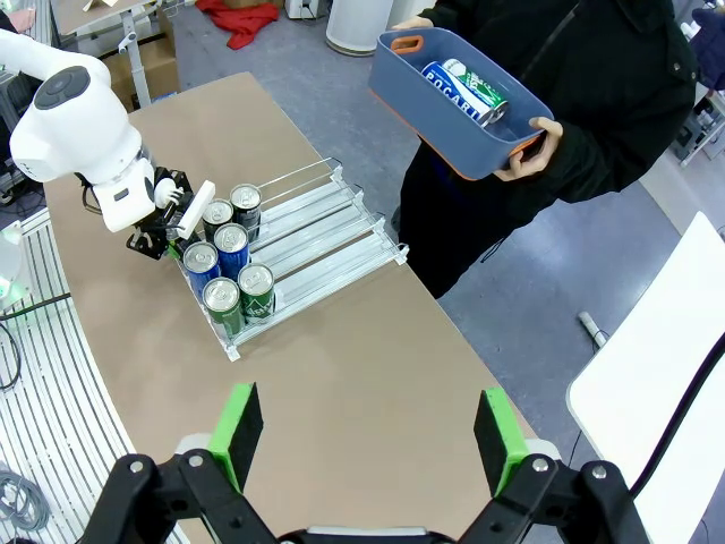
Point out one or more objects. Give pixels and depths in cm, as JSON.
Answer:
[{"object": "table", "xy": [374, 341], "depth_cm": 70.6}]

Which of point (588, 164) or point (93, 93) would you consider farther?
point (588, 164)

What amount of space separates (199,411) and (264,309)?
0.198 m

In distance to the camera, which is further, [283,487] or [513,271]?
[513,271]

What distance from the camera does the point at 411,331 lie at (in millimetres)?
727

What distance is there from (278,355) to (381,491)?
281 millimetres

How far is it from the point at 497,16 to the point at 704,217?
1.237m

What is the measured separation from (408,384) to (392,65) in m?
0.525

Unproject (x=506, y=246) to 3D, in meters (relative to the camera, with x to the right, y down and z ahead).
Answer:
(0.760, -0.195, 2.028)

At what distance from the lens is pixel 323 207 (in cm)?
80.5

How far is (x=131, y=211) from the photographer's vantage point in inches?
16.53

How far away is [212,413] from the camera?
0.602 metres

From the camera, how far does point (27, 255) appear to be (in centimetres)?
76.4

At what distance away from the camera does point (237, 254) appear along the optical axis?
584mm

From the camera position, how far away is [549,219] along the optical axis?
7.172 ft

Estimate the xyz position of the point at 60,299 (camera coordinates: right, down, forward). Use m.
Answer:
(-0.654, 0.034, 0.720)

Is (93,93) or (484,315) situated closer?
(93,93)

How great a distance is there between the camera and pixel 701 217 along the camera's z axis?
1.157m
